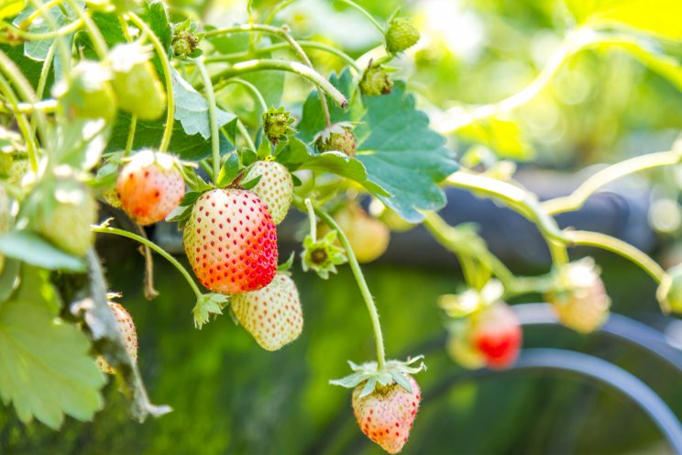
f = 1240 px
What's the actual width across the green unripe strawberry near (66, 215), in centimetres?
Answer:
2.0cm
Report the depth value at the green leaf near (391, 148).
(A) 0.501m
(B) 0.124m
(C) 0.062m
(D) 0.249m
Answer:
(A) 0.501m
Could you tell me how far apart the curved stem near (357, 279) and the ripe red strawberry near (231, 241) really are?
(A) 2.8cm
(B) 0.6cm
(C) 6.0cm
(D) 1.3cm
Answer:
(C) 6.0cm
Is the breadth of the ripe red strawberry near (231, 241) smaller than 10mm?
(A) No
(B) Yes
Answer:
(A) No
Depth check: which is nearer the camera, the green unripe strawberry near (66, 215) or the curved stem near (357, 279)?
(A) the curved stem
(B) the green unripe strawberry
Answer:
(B) the green unripe strawberry
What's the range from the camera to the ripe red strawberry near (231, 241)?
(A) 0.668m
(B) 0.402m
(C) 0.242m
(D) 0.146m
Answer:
(B) 0.402m
